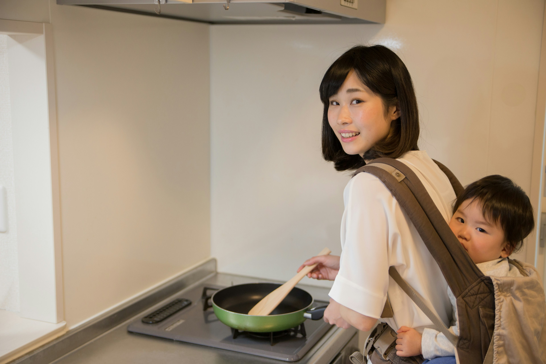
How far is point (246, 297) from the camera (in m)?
1.322
